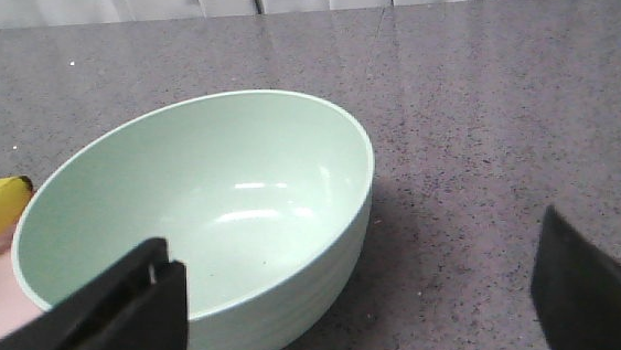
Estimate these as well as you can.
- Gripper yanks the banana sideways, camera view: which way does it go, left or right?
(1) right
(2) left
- 1
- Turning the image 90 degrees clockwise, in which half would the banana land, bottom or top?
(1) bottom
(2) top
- 2
